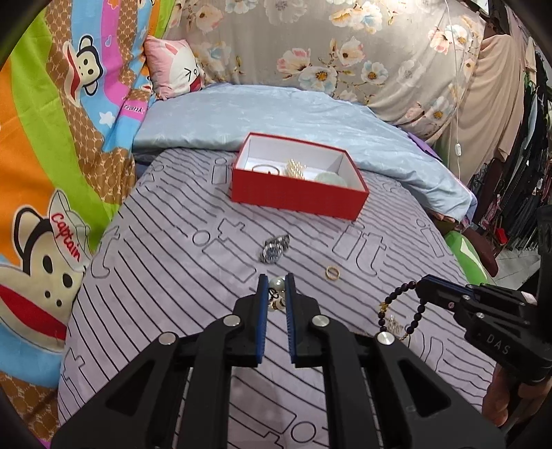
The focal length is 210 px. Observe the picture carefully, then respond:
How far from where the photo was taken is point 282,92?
1.01 meters

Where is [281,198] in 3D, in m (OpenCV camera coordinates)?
(0.009, -0.043, 0.350)

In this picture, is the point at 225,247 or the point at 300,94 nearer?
the point at 225,247

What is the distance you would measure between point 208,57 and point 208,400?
1343 mm

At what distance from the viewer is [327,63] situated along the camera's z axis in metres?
0.92

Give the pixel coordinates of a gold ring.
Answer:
[332, 273]

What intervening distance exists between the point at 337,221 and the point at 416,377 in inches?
13.02

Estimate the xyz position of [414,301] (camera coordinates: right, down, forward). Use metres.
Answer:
(0.214, 0.118, 0.260)

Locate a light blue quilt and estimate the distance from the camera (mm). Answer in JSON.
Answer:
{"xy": [276, 114], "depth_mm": 707}

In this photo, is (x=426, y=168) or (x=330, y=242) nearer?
(x=330, y=242)

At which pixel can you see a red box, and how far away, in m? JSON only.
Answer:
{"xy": [297, 198], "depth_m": 0.349}

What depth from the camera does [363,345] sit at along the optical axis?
6.8 centimetres

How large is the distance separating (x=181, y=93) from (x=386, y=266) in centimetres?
105.8

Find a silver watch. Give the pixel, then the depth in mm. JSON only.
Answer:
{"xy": [274, 248], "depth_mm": 288}

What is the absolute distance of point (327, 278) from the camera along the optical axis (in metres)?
0.28

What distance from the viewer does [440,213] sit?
56.9 cm

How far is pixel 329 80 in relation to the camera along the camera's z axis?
1014 mm

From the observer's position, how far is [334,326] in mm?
74

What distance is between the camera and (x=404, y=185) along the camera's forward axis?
0.58m

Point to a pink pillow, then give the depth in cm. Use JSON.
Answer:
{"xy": [173, 69], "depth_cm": 68.9}

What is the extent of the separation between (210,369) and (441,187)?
811 millimetres

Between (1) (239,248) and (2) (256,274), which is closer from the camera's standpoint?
(2) (256,274)

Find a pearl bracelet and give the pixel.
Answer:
[277,284]
